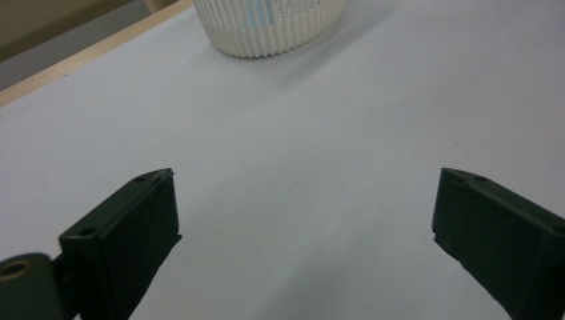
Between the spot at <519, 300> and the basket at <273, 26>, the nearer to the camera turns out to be the spot at <519, 300>.
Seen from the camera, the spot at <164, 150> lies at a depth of twenty-two centimetres.
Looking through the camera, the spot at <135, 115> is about twenty-five centimetres away.
